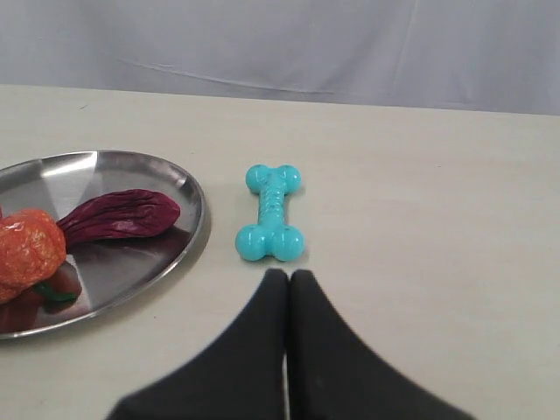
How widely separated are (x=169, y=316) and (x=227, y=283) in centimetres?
5.4

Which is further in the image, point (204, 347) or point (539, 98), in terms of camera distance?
point (539, 98)

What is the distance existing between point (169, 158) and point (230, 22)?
0.357m

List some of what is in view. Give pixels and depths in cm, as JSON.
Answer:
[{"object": "bone", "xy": [269, 224], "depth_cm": 38.7}]

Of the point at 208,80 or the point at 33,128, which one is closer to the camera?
the point at 33,128

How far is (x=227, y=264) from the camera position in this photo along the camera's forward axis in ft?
1.256

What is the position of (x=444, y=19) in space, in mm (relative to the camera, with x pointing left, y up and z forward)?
(-295, 309, 776)

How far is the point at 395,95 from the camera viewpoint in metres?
0.851

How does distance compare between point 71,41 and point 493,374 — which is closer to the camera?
point 493,374

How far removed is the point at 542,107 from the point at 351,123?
48.6 centimetres

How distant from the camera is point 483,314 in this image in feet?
1.116

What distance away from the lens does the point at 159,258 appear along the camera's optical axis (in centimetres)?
38.2

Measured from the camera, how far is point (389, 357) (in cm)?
30.7

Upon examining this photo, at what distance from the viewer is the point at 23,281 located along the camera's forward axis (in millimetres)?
306

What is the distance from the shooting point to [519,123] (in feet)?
2.075

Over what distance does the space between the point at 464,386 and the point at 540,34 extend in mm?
731

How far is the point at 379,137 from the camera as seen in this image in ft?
1.943

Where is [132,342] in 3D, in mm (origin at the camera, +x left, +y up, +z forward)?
(106, -109, 316)
